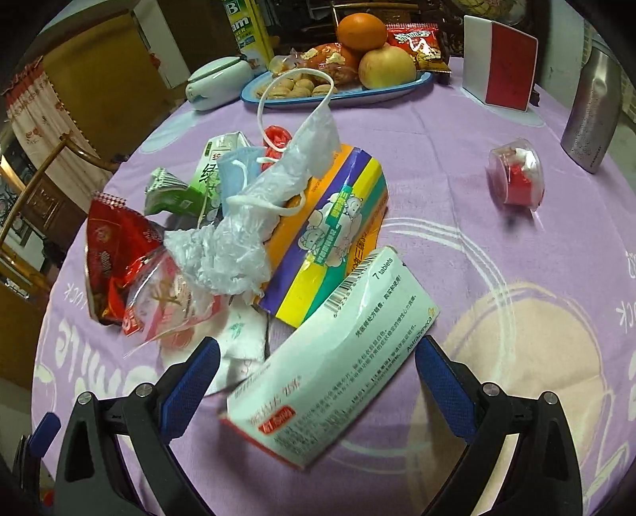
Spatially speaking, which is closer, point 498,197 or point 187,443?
point 187,443

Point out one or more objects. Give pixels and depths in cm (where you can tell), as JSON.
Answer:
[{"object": "metal flask", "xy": [592, 115]}, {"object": "small clear cup", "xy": [517, 179]}, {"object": "blue face mask", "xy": [237, 179], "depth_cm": 12.0}, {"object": "crumpled clear plastic bag", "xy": [243, 234]}, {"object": "striped carton", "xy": [334, 234], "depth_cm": 11.8}, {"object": "white medicine box", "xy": [338, 357], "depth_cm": 9.0}]

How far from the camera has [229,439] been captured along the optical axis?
106 millimetres

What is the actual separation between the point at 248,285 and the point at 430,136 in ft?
0.727

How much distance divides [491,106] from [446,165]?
214 millimetres

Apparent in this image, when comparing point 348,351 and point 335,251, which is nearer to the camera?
point 348,351

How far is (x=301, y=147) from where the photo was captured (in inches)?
3.20

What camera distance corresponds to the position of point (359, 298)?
100 millimetres

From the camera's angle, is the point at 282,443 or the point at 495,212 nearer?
the point at 282,443

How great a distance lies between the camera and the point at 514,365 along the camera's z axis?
96 mm

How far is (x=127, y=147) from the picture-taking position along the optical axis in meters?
1.304

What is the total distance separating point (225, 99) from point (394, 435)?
1.679 feet

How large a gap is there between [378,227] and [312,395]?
4.33 inches

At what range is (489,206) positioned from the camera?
0.488 ft

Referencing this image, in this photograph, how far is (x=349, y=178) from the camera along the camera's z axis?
124mm

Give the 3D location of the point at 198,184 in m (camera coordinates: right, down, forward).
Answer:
(-0.111, -0.079, 0.197)

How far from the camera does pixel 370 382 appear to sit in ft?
0.306

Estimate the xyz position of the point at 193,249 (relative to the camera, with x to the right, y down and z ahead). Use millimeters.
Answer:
(-60, -10, 107)
